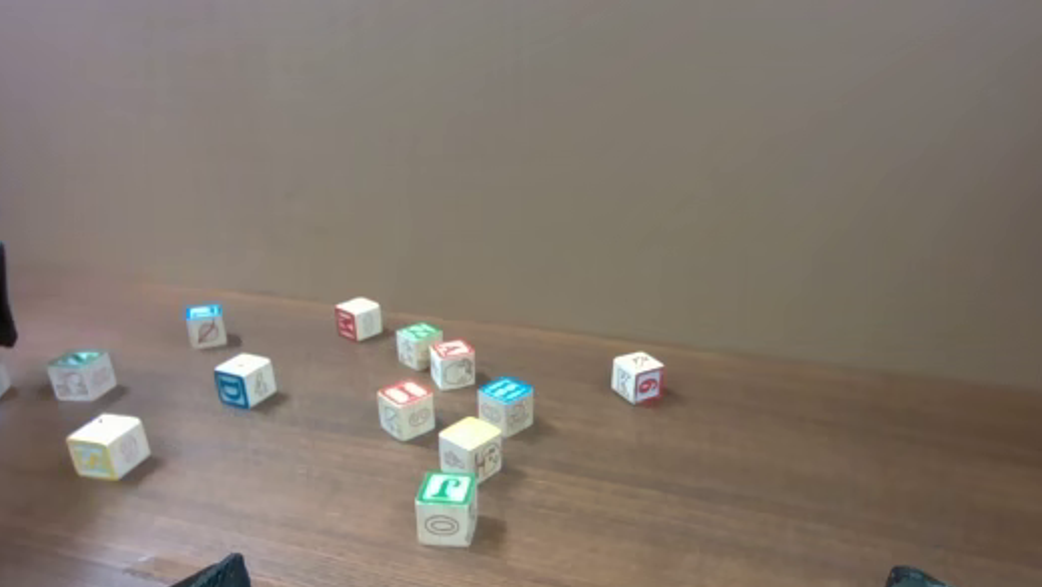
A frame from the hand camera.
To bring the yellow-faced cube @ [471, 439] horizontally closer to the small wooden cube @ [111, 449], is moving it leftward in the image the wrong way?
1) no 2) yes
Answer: 1
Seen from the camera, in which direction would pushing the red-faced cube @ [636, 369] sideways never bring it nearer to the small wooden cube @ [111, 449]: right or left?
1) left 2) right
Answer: 2
